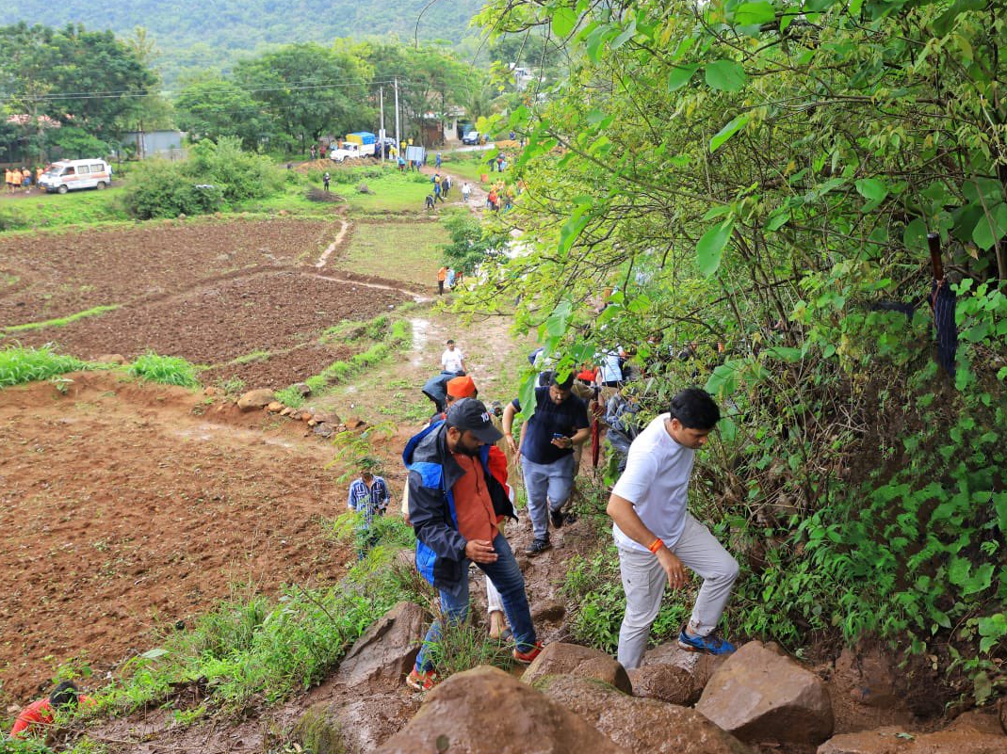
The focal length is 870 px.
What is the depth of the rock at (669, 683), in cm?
412.5
